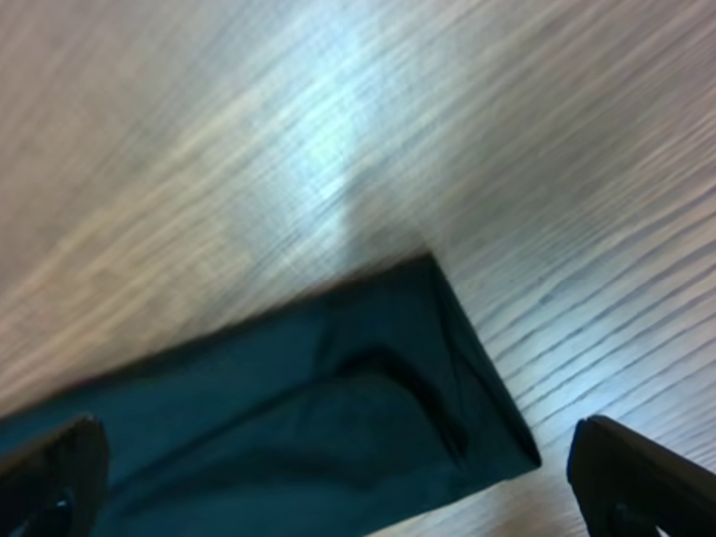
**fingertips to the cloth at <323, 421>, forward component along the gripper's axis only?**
roughly 0.136 meters

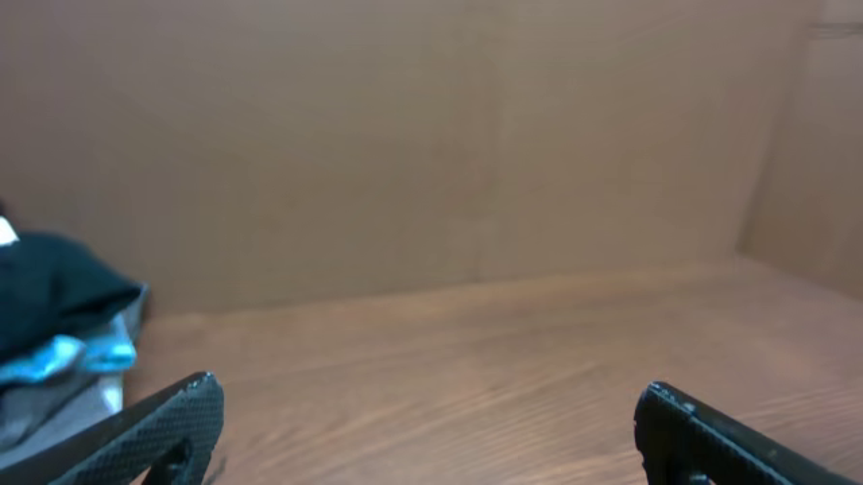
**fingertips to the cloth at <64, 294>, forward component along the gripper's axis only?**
roughly 0.245 meters

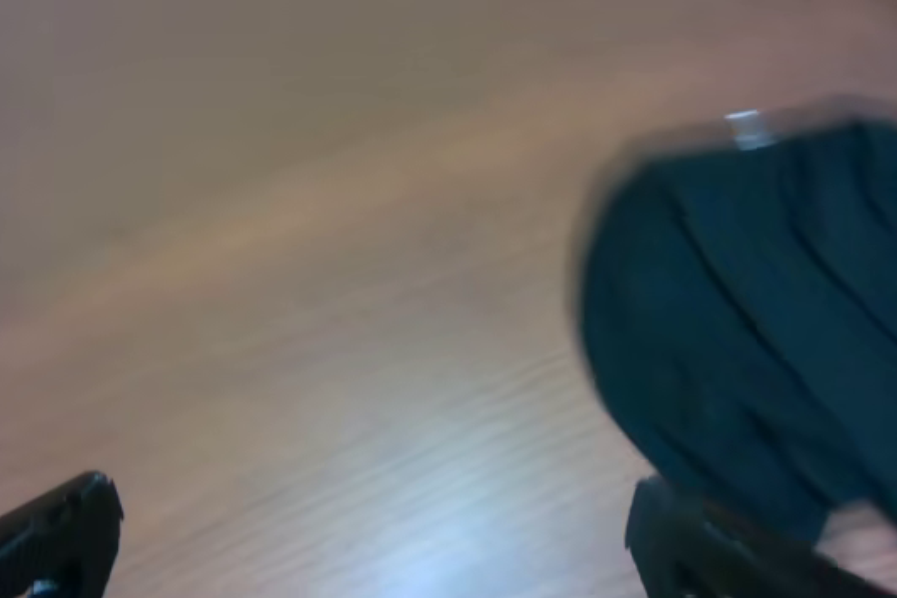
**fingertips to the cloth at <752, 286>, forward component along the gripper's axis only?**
roughly 0.248 meters

